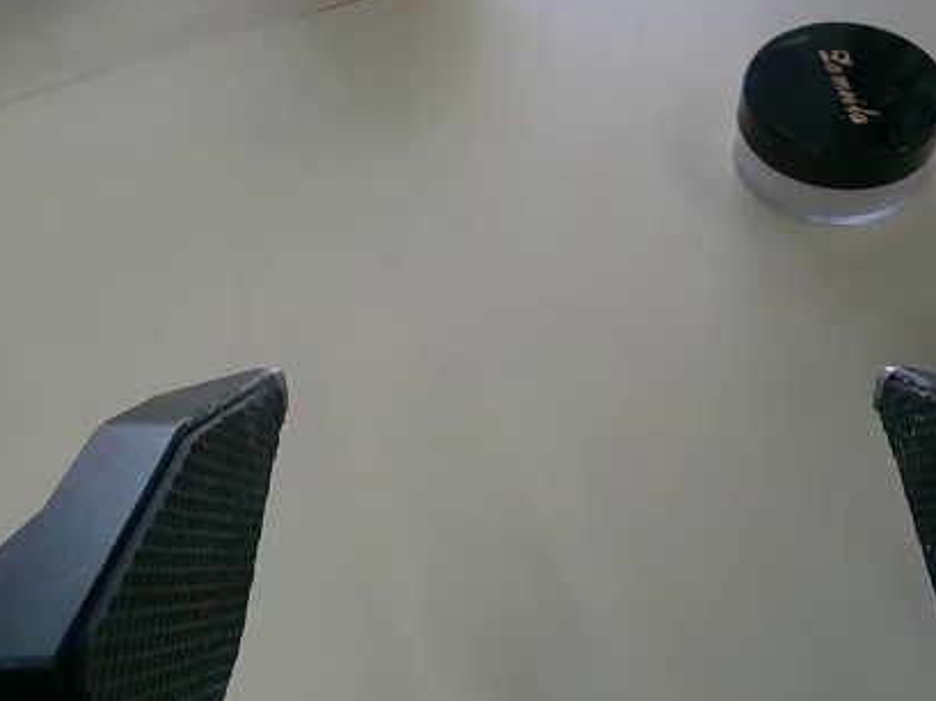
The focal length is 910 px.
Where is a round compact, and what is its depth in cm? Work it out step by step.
Pixel: (845, 101)
Opposite edges: (805, 219), (869, 25)
Apparent span = √((869 − 805)² + (219 − 25)²) = 204 px
Physical span ≈ 5.7 cm
Distance from the camera = focal length × physical span ÷ apparent span = 910 × 5.7 ÷ 204 = 25.4 cm
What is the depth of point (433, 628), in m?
0.186
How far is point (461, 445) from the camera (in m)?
0.213
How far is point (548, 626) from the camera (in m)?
0.185
